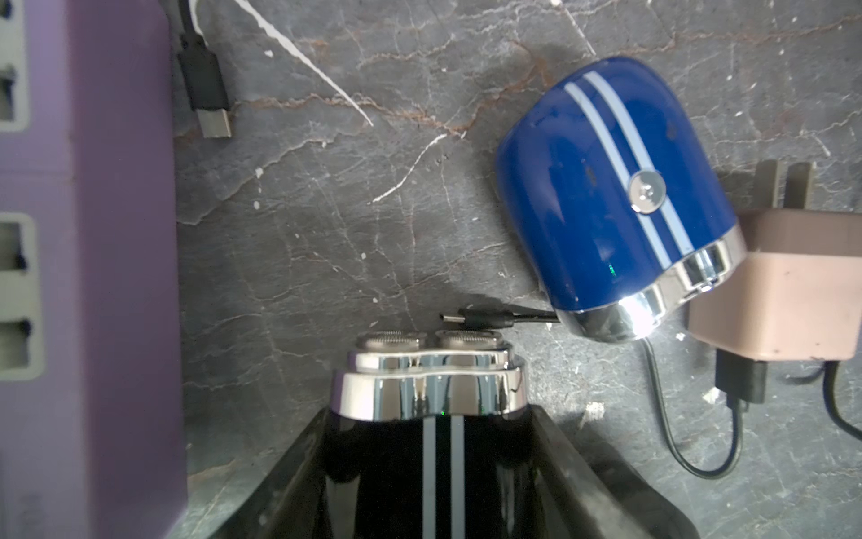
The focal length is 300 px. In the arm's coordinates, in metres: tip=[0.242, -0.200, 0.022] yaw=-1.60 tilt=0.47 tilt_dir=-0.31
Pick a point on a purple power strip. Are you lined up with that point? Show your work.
Purple power strip: pixel (91, 420)
Going straight down, the gripper lands at: (424, 408)
Offset right in the picture ≈ -0.081 m
Offset up in the picture ≈ 0.017 m (measured parallel to the ground, though from here the point appears below the landing spot)
Picture right, in the arm's axes = (cos(yaw), sin(yaw)) = (cos(-1.60), sin(-1.60)) = (-0.029, -1.000)
Picture up, in the arm's axes = (-sin(yaw), cos(yaw)) = (1.000, -0.029)
Move = offset right * picture right + offset up * picture up = -0.081 * (-0.029, -1.000) + 0.017 * (1.000, -0.029) = (0.019, 0.081) m
Goal = tip + move = (0.242, -0.200) + (0.019, 0.081) = (0.261, -0.119) m
Length of the move = sqrt(0.019^2 + 0.081^2) = 0.083 m
Lined up (within 0.02 m)? 0.083 >= 0.02, so no
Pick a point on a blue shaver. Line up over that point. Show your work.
Blue shaver: pixel (621, 212)
Going straight down, the gripper lands at: (424, 408)
Offset right in the picture ≈ 0.047 m
Offset up in the picture ≈ 0.061 m
Picture right, in the arm's axes = (cos(yaw), sin(yaw)) = (cos(-1.60), sin(-1.60)) = (-0.029, -1.000)
Picture up, in the arm's axes = (-sin(yaw), cos(yaw)) = (1.000, -0.029)
Move = offset right * picture right + offset up * picture up = 0.047 * (-0.029, -1.000) + 0.061 * (1.000, -0.029) = (0.060, -0.049) m
Goal = tip + move = (0.242, -0.200) + (0.060, -0.049) = (0.302, -0.249) m
Length of the move = sqrt(0.060^2 + (-0.049)^2) = 0.077 m
Lined up to begin with (within 0.02 m)? 0.077 >= 0.02, so no
